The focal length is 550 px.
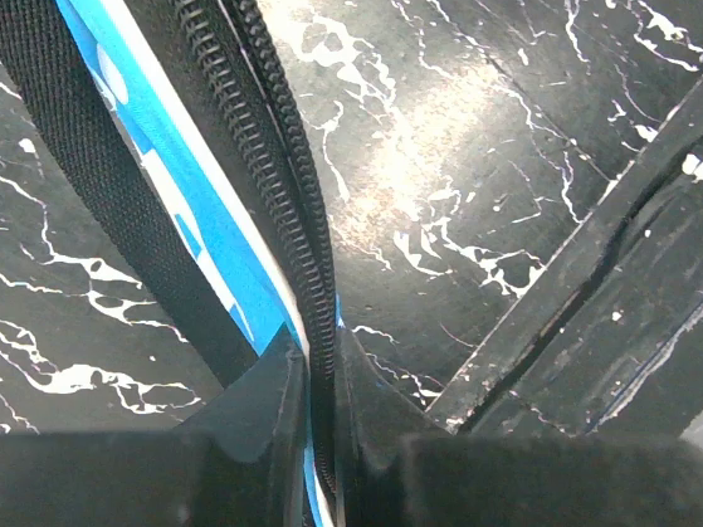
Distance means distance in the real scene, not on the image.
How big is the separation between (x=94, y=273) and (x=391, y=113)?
0.570 ft

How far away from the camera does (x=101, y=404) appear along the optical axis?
0.946 feet

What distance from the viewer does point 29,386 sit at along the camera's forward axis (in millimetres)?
279

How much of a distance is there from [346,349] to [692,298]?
12.24 inches

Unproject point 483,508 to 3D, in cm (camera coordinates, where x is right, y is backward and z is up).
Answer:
(0.7, -3.1, -1.4)

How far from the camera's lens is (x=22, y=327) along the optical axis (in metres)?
0.27

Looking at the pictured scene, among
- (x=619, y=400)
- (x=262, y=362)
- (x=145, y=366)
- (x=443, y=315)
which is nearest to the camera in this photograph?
(x=262, y=362)

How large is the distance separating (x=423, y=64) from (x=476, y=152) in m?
0.05

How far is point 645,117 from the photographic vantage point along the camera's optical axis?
312mm

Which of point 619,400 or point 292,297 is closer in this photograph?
point 292,297

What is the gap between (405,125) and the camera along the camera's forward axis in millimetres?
288

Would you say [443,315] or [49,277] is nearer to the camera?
[49,277]

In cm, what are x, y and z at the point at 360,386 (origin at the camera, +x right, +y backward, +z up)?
(0.1, -9.7, -2.2)

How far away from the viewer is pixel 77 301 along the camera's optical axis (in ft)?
0.90

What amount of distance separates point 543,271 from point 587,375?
0.08 metres

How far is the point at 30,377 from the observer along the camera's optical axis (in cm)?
27.8

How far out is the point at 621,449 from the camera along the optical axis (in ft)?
0.11
